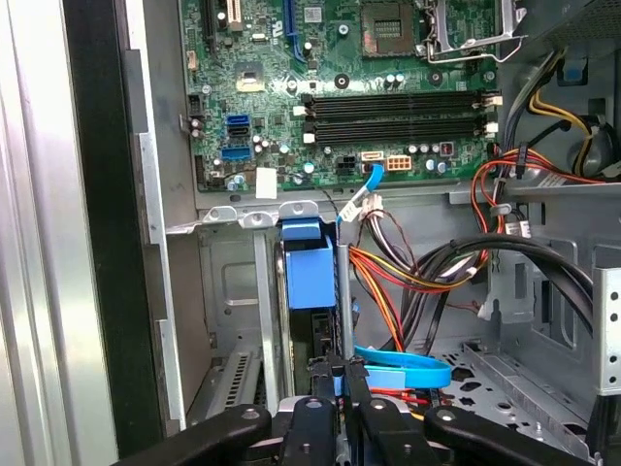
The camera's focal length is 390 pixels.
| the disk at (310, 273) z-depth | 17 cm. |
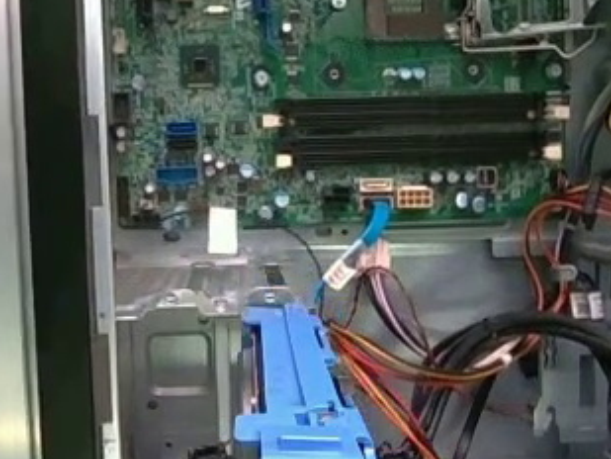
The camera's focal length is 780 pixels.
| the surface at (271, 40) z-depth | 41 cm. |
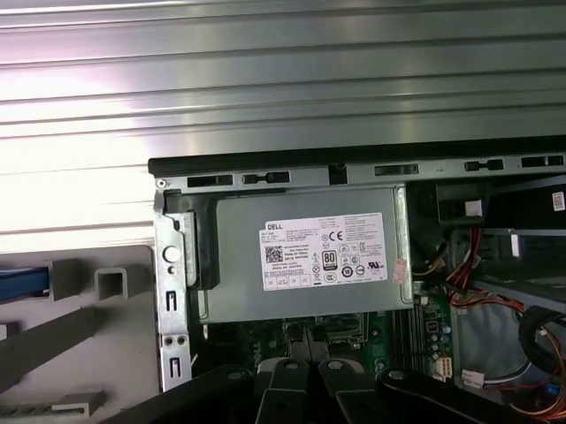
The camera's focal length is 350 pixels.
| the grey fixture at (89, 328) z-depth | 35 cm. |
